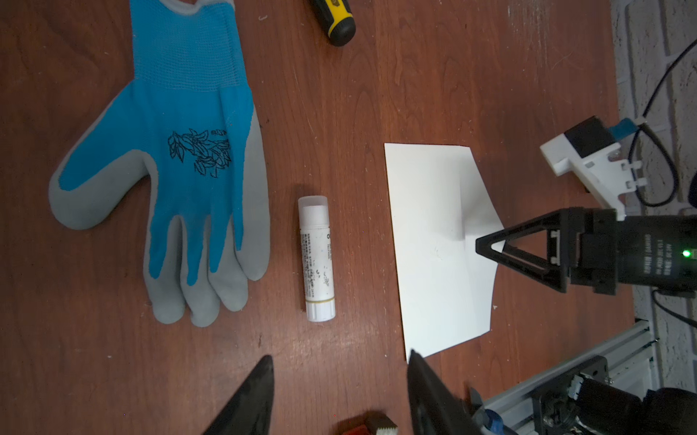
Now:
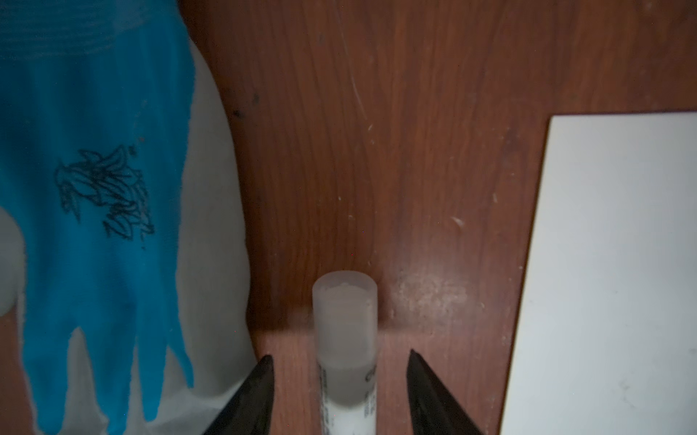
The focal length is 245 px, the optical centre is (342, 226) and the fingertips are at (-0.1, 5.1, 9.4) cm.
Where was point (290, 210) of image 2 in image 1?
[282, 170]
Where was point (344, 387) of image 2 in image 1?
[317, 241]
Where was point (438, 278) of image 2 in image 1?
[349, 203]
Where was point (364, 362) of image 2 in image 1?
[325, 231]
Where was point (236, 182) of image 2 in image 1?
[262, 152]
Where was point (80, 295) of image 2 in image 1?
[179, 198]
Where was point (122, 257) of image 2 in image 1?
[199, 183]
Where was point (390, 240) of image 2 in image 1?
[327, 186]
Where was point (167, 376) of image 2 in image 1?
[226, 243]
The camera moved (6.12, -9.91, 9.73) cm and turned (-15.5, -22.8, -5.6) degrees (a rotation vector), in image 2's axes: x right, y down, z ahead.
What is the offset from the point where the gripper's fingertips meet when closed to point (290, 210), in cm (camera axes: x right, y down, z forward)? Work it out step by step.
Same point in image 1: (282, 170)
Lens distortion: small
With the camera's turn undone = (282, 170) rotated by (15.5, 22.8, 5.6) degrees = (390, 93)
Shift in y = 93 - 210 = -117 px
Pixels from centre = 93 - 226 = -133 px
Depth = (focal length · move down - pixels from centre · move ahead) / shift = (245 · (-9.91) - (-133) · 9.73) / (-117) = (-2427.95 - (-1294.09)) / (-117) = -1133.86 / (-117) = 9.7 cm
Right of the camera = (x - centre x) · depth / focal length = (290 - 342) · 9.7 / 245 = -2.1 cm
Down from the camera = (y - centre y) · depth / focal length = (210 - 226) · 9.7 / 245 = -0.6 cm
From the fingertips = (right, down, depth) - fingertips = (-2.1, -0.6, 9.7) - (-0.1, 5.1, 9.4) = (-2.0, -5.7, 0.3) cm
Is that point where the fingertips would close? no
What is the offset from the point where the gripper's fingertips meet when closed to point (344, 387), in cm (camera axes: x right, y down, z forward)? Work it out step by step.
Same point in image 1: (317, 241)
Lens distortion: small
With the camera's turn undone = (317, 241) rotated by (15.5, 22.8, 5.6) degrees = (420, 175)
Shift in y = 175 - 387 = -212 px
Pixels from centre = 175 - 226 = -51 px
Depth = (focal length · move down - pixels from centre · move ahead) / shift = (245 · (-9.91) - (-51) · 9.73) / (-212) = (-2427.95 - (-496.23)) / (-212) = -1931.72 / (-212) = 9.1 cm
Right of the camera ≈ 0.1 cm
Down from the camera ≈ 5.6 cm
From the fingertips = (right, down, depth) - fingertips = (0.1, 5.6, 9.1) - (-0.1, 5.1, 9.4) = (0.2, 0.5, -0.3) cm
Is that point where the fingertips would close? yes
